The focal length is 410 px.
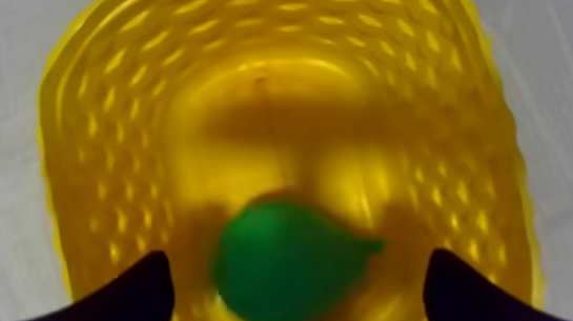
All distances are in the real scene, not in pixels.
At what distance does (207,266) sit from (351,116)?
12.2 centimetres

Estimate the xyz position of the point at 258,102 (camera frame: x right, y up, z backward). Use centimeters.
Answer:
(-1.7, 3.4, -24.1)

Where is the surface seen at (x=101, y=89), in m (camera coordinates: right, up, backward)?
(-0.086, 0.033, -0.175)

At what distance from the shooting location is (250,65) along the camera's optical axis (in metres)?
0.242

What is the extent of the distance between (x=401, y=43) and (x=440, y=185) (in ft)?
0.250

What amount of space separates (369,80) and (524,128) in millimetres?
113

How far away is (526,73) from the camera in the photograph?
24.6 cm

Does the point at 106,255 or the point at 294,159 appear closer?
the point at 106,255

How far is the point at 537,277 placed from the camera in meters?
0.130

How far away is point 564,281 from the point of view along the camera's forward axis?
228mm

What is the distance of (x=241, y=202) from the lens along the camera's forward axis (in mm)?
234

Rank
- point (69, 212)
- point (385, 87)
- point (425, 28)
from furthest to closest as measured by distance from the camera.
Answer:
1. point (385, 87)
2. point (425, 28)
3. point (69, 212)

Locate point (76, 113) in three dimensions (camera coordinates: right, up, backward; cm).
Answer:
(-9.0, 2.1, -15.7)

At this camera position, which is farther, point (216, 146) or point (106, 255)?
point (216, 146)

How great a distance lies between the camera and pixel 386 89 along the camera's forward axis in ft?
0.749

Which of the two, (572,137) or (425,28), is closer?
(425,28)

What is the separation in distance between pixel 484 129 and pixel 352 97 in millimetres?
97

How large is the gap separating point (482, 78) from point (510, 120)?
2.2cm

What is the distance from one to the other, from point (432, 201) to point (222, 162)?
120 millimetres

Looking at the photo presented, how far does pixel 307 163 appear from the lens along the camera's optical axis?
0.237 meters

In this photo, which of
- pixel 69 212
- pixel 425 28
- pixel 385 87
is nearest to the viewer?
pixel 69 212

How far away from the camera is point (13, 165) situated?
0.780 ft

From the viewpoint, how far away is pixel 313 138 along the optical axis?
0.239 m
